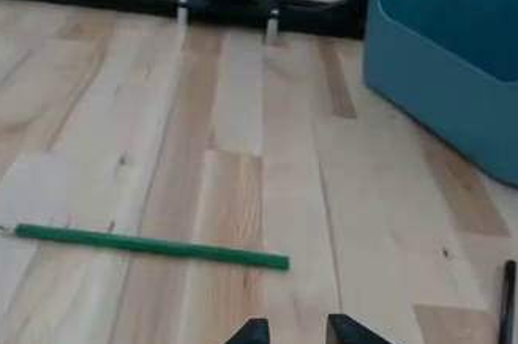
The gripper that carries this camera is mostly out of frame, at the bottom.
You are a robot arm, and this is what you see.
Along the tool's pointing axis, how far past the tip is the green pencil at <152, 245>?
Around 7.6 in.
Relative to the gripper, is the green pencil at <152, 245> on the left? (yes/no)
Yes.
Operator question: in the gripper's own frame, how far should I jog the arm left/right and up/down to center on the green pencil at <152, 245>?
Left: 2.7 in, down: 1.9 in.
